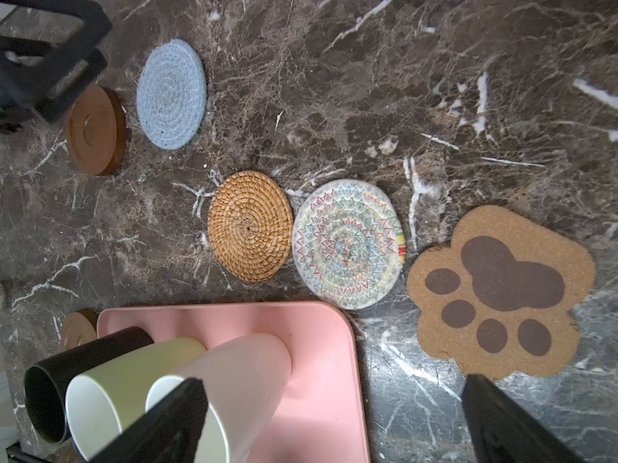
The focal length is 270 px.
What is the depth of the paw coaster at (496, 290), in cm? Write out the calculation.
Real size ≈ 11.7 cm
Edges: (463, 372), (535, 224)
Size in the image = √((535 - 463)² + (372 - 224)²) = 165 px
Distance from the camera = focal length · real size / size in the image = 270 · 11.7 / 165 = 19.1 cm
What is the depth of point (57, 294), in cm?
43.7
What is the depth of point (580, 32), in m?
0.172
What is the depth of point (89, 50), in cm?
18.8
